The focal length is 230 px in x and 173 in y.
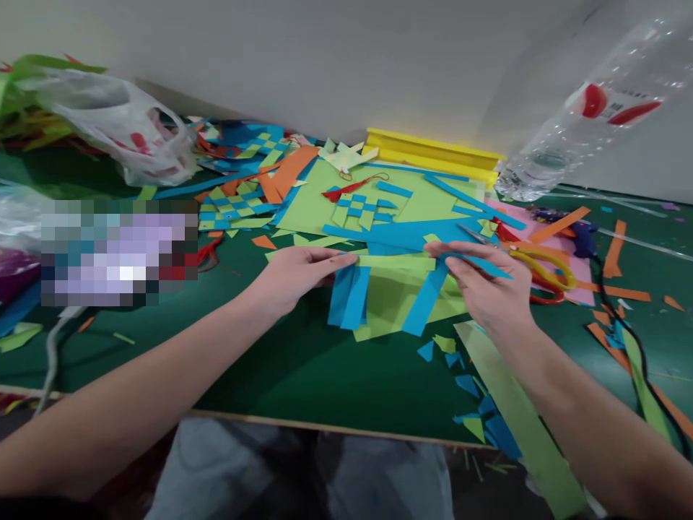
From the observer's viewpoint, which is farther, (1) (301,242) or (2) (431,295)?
(1) (301,242)

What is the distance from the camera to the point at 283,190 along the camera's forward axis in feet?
1.248

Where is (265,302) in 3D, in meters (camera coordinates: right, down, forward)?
(-0.069, 0.050, 0.206)

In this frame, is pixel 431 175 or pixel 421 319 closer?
pixel 421 319

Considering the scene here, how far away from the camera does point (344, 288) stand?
249 mm

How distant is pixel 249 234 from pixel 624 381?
52.6 centimetres

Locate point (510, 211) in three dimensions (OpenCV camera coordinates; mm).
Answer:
(293, -113, 370)

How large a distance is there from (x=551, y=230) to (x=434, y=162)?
0.264 m

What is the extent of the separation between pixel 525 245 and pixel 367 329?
0.304 m

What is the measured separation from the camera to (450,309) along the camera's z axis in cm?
26.8

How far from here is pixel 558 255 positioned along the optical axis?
0.320 meters

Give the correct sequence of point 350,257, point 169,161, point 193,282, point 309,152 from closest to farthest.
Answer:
point 350,257
point 193,282
point 169,161
point 309,152

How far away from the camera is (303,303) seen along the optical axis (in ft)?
0.888

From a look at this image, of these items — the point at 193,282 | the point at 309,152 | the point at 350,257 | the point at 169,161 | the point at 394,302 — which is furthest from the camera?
the point at 309,152

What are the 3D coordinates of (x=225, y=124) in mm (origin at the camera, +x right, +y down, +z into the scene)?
(-223, -335, 462)

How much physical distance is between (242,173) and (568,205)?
613 millimetres

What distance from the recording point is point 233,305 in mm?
203

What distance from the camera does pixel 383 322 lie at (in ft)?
0.852

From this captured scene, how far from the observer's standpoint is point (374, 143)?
0.428m

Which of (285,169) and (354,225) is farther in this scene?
(285,169)

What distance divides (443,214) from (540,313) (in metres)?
0.233

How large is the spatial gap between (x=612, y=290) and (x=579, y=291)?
0.060 meters

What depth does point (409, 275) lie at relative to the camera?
29.2 centimetres
